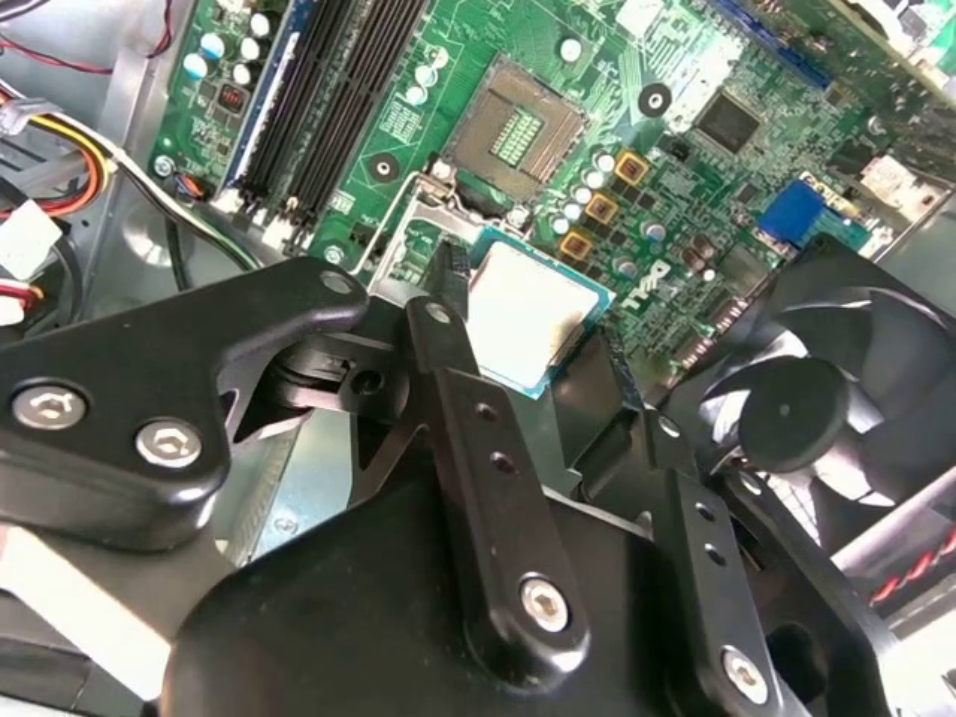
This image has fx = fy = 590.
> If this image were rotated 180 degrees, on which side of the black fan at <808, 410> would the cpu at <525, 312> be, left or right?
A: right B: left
A
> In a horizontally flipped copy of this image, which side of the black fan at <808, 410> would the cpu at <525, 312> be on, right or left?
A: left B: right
B
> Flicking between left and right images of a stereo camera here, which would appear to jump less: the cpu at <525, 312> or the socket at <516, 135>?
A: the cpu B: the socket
B
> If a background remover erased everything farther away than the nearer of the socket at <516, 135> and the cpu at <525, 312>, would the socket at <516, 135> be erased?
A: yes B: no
A
